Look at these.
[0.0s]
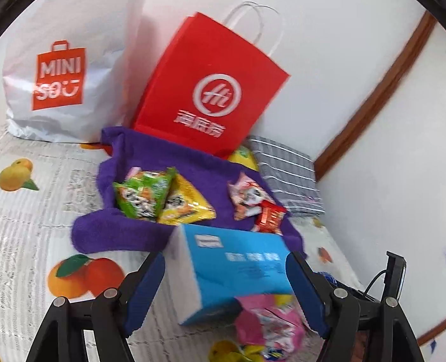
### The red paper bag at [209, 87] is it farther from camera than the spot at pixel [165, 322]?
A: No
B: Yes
B

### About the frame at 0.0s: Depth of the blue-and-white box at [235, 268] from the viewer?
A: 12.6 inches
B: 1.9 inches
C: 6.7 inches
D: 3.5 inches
C

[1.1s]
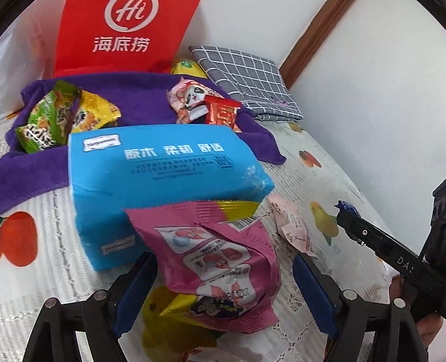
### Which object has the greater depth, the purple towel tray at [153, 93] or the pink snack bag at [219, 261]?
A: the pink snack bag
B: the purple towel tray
B

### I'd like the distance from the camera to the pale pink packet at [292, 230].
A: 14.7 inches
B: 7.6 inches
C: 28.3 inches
B

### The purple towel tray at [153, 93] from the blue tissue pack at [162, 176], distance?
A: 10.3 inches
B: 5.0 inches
A

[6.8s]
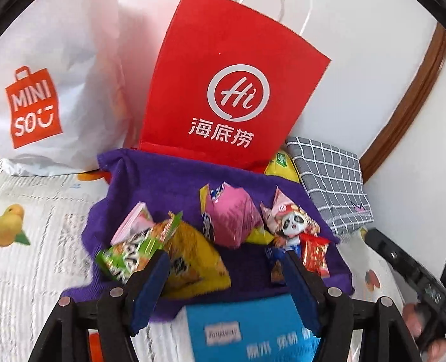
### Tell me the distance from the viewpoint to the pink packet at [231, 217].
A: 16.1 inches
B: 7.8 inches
B

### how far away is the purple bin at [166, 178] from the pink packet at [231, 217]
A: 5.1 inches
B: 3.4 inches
A

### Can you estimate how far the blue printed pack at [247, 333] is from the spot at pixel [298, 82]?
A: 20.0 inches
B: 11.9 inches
B

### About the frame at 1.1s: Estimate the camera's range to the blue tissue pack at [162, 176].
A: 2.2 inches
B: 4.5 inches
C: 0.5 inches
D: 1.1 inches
B

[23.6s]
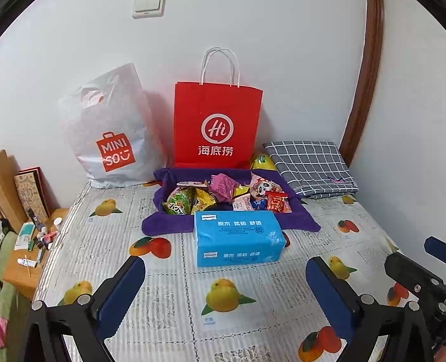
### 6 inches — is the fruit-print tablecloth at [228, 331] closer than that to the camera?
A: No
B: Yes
A

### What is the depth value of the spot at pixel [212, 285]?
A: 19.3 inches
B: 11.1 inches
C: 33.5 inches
B

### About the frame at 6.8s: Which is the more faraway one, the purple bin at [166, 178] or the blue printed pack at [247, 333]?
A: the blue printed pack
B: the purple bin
B

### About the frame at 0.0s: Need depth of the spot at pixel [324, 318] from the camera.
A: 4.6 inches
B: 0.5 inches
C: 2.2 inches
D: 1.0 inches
C

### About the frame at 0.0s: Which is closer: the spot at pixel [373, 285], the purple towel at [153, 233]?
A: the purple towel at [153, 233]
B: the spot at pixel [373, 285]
A

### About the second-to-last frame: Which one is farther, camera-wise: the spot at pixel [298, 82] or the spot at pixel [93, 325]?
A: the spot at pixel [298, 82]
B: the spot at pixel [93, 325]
A

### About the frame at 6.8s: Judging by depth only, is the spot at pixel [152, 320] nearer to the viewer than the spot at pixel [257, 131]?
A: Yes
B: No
A

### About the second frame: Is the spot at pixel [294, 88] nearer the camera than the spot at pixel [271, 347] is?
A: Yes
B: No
B

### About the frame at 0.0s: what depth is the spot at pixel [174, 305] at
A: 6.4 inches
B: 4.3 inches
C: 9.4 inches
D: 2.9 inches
A

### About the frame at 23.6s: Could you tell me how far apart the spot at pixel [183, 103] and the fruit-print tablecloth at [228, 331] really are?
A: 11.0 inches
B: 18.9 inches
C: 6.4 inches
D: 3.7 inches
B

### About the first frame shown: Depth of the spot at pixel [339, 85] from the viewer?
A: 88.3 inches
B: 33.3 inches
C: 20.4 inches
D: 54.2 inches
C

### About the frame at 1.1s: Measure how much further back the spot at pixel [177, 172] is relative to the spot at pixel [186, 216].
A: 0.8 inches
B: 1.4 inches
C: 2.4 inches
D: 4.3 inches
A

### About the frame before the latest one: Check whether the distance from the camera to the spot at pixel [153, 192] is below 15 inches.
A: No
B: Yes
B

